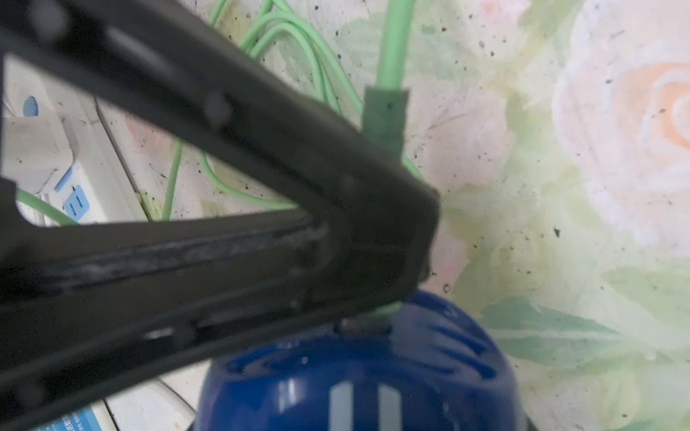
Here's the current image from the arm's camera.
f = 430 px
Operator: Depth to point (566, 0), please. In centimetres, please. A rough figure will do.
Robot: 13 centimetres
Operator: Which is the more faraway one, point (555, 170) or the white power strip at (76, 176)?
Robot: The white power strip at (76, 176)
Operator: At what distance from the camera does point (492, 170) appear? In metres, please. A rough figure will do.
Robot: 0.15 metres
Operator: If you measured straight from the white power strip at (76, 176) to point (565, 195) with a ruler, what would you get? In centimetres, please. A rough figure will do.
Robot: 28 centimetres
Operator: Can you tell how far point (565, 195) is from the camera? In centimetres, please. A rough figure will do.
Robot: 14 centimetres
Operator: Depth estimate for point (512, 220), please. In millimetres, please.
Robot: 156 millimetres
